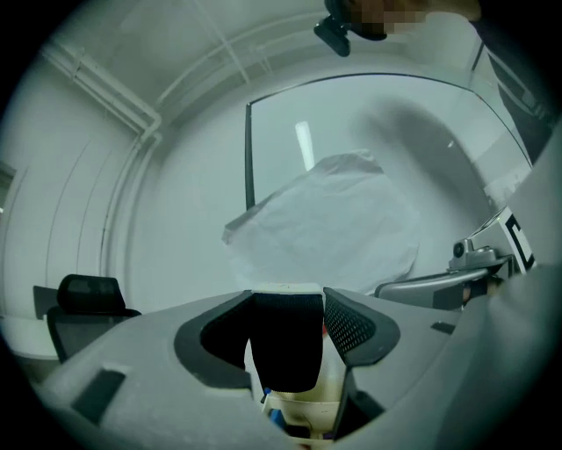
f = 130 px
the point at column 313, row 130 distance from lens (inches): 10
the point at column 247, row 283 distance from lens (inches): 8
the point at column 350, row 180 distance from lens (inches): 7
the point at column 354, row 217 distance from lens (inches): 7
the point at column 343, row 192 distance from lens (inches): 7
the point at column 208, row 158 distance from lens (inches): 36
